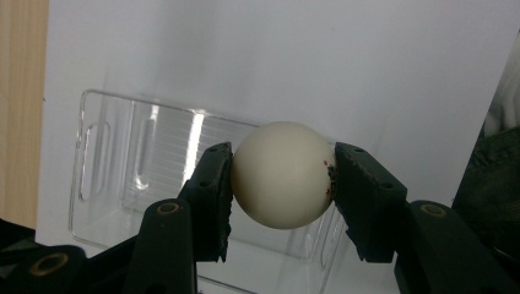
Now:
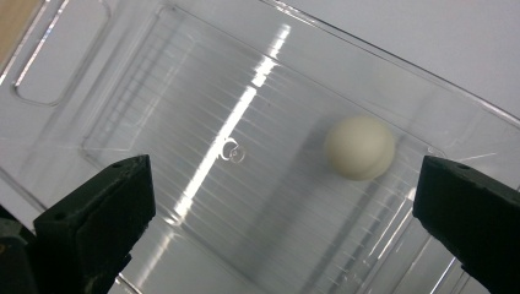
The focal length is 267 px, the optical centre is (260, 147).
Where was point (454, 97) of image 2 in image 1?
[339, 104]
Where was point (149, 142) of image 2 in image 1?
[165, 189]
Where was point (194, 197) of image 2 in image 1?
hidden
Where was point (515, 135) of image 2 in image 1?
[378, 116]
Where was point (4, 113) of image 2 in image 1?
[56, 202]
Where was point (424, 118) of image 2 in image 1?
[326, 121]
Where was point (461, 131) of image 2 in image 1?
[349, 123]
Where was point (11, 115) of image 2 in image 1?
[62, 202]
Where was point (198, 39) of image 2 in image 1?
[168, 114]
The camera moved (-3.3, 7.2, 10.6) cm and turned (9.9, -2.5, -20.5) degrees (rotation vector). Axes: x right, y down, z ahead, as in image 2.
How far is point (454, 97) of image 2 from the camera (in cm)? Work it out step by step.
Same point in image 1: (339, 104)
Lens distortion: small
Without the rotation = (339, 104) rotated by (-9.9, 2.5, 20.5) degrees = (353, 182)
Disparity in x = 353 - 454 = -101 px
Pixels from centre = 353 - 260 = 93 px
Depth = (focal length × move right - pixels from centre × move ahead) / disparity = (267 × (-3.3) - 93 × 10.6) / (-101) = (-881.1 - 985.8) / (-101) = -1866.9 / (-101) = 18.5 cm
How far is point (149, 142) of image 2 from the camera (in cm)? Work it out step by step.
Same point in image 1: (165, 189)
Lens distortion: small
Without the rotation = (165, 189) rotated by (-9.9, 2.5, 20.5) degrees = (158, 201)
Disparity in y = 201 - 142 = 59 px
Pixels from centre = 201 - 147 = 54 px
Depth = (focal length × move down - pixels from centre × move ahead) / disparity = (267 × 7.2 - 54 × 10.6) / 59 = (1922.4 - 572.4) / 59 = 1350 / 59 = 22.9 cm
